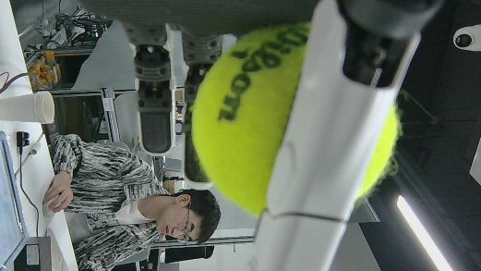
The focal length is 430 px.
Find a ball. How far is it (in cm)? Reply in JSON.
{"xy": [246, 94], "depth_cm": 10.8}
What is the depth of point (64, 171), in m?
1.473
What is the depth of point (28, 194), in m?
1.201
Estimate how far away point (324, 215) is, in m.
0.096
